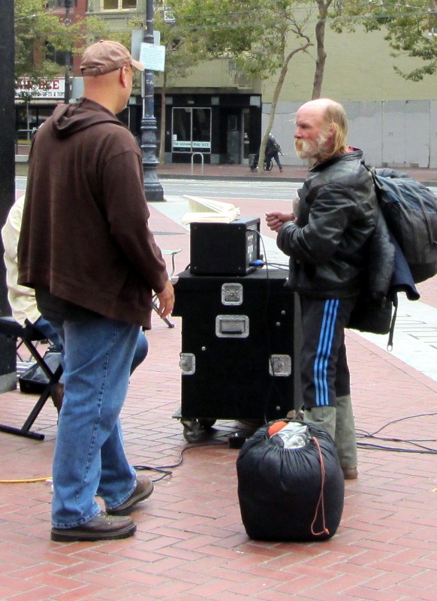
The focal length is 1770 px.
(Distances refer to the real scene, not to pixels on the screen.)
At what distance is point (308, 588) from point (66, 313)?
153 cm

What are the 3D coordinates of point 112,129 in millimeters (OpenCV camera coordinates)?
(-424, -682, 7073)

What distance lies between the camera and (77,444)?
24.2 feet

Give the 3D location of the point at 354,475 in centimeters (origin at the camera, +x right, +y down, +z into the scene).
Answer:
(72, 92, 933)

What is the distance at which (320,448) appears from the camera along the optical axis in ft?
25.3

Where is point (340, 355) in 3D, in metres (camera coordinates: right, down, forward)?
(0.64, 0.29, 9.34)

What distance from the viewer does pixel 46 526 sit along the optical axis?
8.00 metres

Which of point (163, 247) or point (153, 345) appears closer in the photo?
point (153, 345)

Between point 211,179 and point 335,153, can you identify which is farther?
point 211,179

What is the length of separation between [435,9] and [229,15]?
46.1 ft

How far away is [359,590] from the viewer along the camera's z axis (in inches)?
262

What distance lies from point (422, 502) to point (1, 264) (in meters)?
4.96

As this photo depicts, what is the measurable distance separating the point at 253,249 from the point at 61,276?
146 inches

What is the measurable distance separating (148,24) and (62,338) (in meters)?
34.6

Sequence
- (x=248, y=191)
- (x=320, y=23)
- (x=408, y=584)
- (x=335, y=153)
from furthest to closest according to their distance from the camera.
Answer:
(x=320, y=23)
(x=248, y=191)
(x=335, y=153)
(x=408, y=584)

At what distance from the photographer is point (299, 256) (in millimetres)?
8589

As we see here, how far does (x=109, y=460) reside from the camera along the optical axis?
807 centimetres

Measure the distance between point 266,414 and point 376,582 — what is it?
3550mm

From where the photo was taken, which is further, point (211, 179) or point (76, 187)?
point (211, 179)

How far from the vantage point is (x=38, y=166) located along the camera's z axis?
7.31m

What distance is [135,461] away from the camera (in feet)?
32.2

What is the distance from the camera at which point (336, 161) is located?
28.5 feet

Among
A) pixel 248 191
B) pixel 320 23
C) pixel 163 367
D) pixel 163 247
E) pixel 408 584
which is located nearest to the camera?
pixel 408 584
